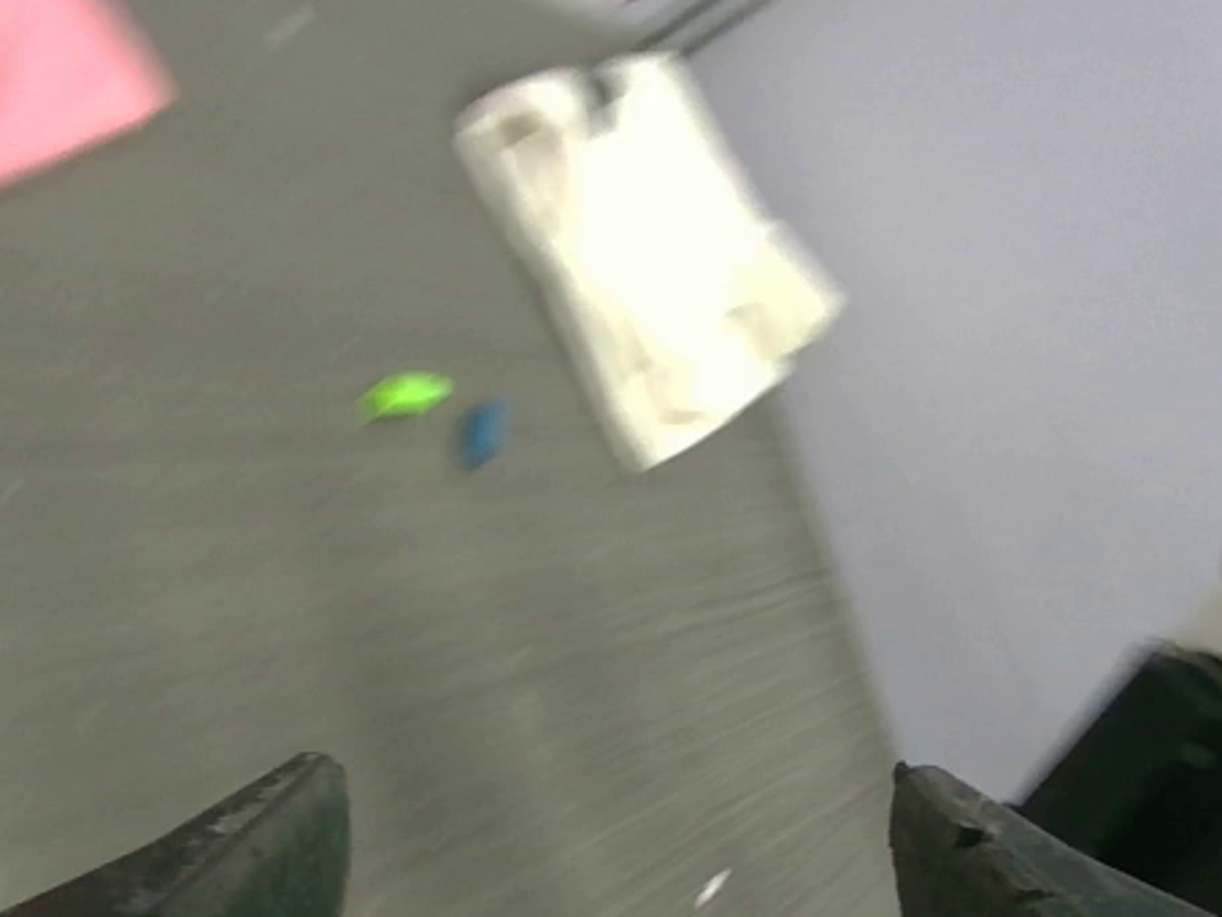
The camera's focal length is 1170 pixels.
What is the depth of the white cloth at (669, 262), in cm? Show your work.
Real size ≈ 22.8 cm
Opposite edges: (567, 69), (745, 406)
Size in the image = √((745 - 567)² + (406 - 69)²) = 381 px
Depth = focal length · real size / size in the image = 1170 · 22.8 / 381 = 70.0 cm
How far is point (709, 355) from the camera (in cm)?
73.3
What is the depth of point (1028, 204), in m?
0.778
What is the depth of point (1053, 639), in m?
0.804
